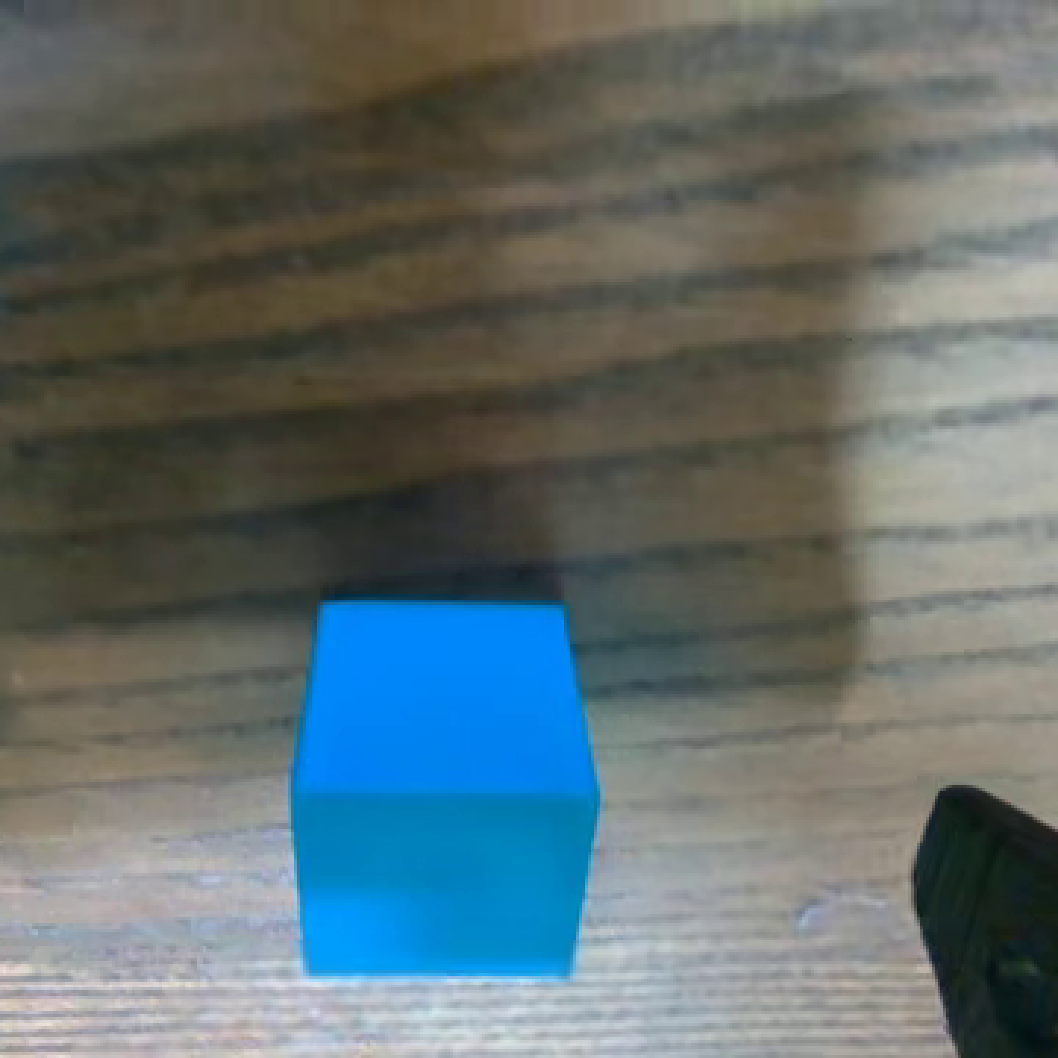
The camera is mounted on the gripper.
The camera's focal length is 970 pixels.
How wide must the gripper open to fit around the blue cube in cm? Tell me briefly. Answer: roughly 2.5cm
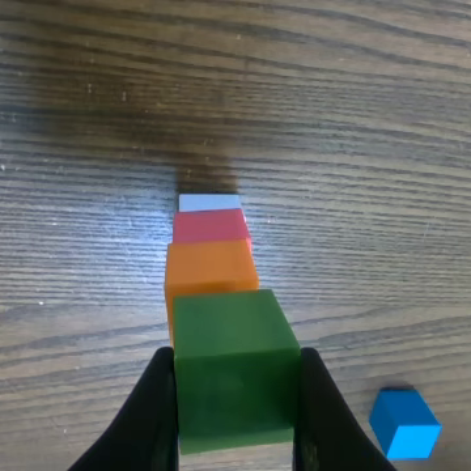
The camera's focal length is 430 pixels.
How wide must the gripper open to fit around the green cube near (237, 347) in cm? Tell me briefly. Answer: roughly 2.5cm
